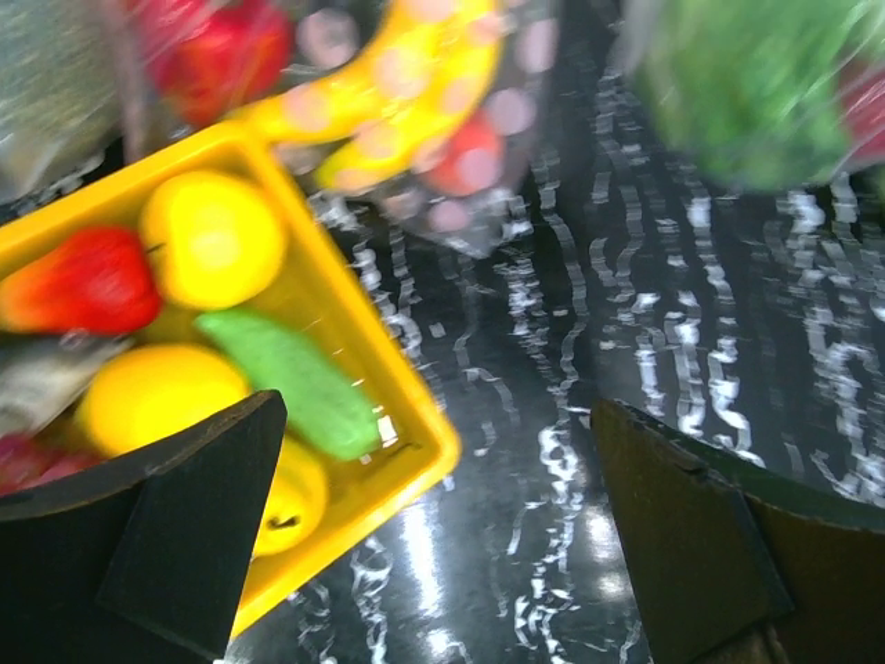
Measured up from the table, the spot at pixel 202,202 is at 7.1 centimetres.
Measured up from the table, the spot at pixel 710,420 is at 0.0 centimetres.
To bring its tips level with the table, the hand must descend 23.8 centimetres.
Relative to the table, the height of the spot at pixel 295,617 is 0.0 centimetres.
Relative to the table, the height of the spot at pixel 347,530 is 6.2 centimetres.
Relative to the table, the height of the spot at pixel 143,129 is 4.1 centimetres.
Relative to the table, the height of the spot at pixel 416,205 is 4.5 centimetres.
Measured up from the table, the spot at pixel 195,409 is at 6.2 centimetres.
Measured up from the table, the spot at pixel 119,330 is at 4.4 centimetres.
